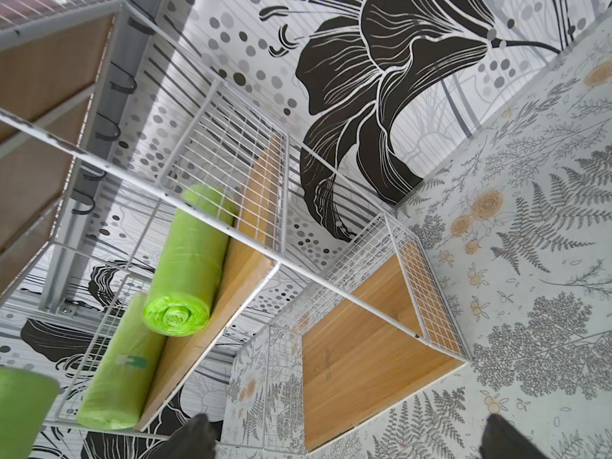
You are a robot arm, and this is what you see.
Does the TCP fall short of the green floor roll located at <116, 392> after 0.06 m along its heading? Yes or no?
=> Yes.
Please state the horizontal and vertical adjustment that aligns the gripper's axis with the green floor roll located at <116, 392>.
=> Shift 0.232 m left and 0.151 m down.
